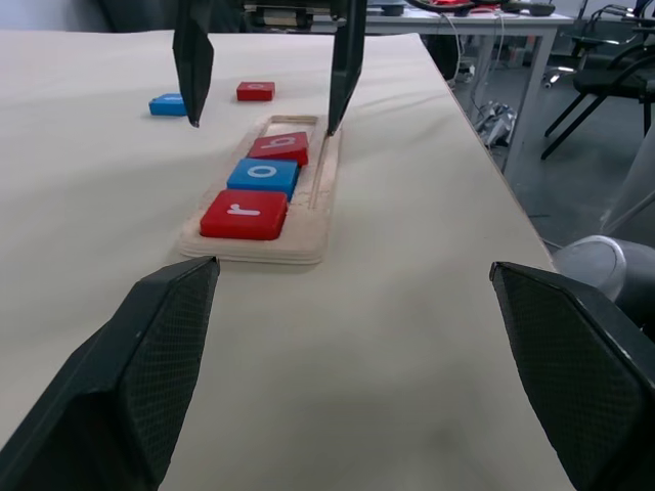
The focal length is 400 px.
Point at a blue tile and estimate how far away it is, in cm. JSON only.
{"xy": [169, 104], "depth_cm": 28.8}
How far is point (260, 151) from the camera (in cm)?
20.5
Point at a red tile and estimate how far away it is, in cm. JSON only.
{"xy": [256, 92], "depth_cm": 32.2}
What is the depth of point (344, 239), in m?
0.17
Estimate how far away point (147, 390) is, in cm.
6.3
